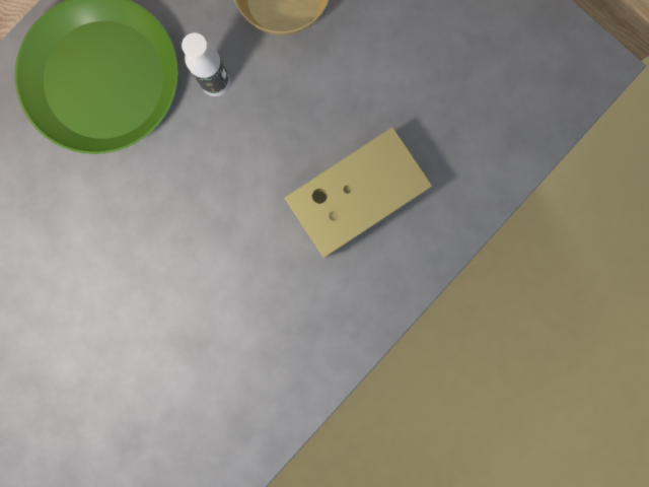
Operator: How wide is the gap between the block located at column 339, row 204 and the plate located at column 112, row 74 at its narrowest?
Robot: around 8 inches
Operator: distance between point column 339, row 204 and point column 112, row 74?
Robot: around 15 inches
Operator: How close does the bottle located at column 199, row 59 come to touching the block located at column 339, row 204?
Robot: around 7 inches
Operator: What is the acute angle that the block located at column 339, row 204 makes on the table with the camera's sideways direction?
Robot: around 33°
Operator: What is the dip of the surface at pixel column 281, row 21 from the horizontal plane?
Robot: around 0°
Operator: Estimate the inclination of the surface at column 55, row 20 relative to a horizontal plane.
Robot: around 46°
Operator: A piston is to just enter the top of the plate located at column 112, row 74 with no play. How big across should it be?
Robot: around 9 inches
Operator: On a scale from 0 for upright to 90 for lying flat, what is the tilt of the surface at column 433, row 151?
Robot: around 90°
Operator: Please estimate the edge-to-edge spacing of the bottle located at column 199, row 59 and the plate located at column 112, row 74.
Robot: around 1 inch
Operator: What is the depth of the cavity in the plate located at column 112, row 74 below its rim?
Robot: around 1 inch
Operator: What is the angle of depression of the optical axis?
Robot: around 87°
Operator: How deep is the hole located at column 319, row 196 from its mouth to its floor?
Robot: around 1 inch
